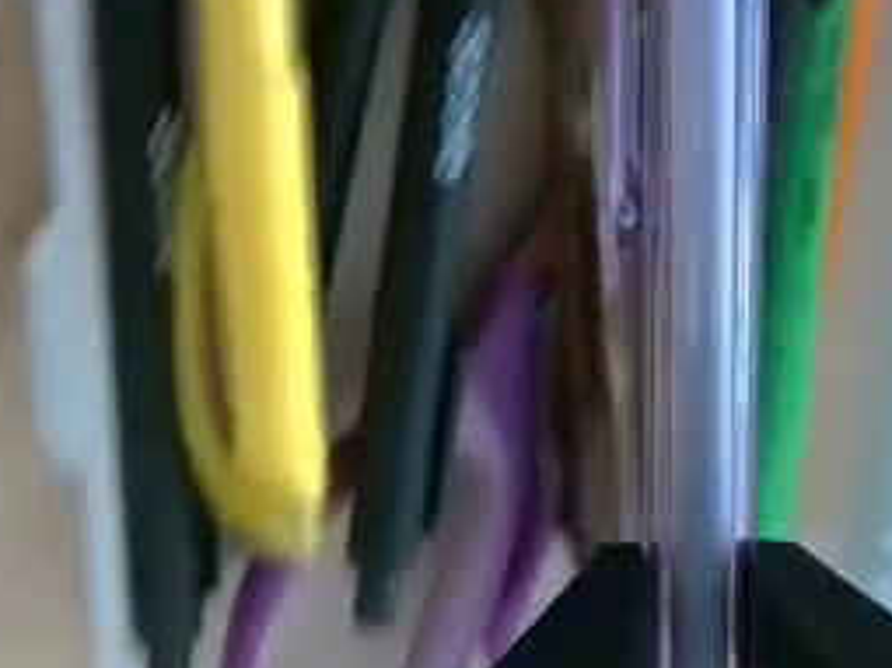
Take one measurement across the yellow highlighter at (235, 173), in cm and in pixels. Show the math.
Actual size ≈ 1.4 cm
Endpoints: (183, 176), (309, 169)
Size in the image = sqrt((309 - 183)^2 + (176 - 169)^2) = 126 px
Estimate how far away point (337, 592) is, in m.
0.170
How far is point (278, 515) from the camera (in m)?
0.125
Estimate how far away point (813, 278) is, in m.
0.179
